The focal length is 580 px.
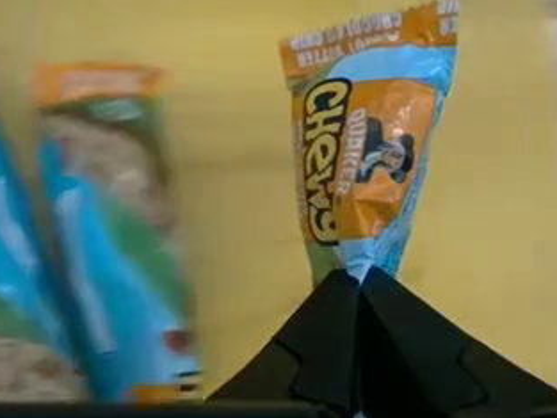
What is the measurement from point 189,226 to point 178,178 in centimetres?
1.5

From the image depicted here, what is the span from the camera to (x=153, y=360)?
148 millimetres

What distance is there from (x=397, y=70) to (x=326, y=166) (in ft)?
0.080

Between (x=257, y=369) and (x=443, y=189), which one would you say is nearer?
(x=257, y=369)

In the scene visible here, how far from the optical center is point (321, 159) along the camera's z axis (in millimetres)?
111

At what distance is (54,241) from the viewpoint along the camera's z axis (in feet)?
0.532

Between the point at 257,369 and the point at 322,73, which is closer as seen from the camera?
the point at 257,369

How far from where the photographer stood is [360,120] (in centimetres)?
11.0

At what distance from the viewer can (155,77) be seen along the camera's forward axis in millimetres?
174

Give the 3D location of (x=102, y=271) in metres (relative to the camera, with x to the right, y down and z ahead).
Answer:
(-0.044, 0.015, 0.146)

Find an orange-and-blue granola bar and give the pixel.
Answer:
(369, 137)

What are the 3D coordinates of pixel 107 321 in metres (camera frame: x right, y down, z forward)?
(-0.042, 0.028, 0.145)

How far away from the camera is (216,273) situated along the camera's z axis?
184mm

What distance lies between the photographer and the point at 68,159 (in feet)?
0.482

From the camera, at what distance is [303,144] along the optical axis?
4.51 inches

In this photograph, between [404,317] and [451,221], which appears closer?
[404,317]

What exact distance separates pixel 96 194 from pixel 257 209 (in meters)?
0.057

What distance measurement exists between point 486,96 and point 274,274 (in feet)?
0.392
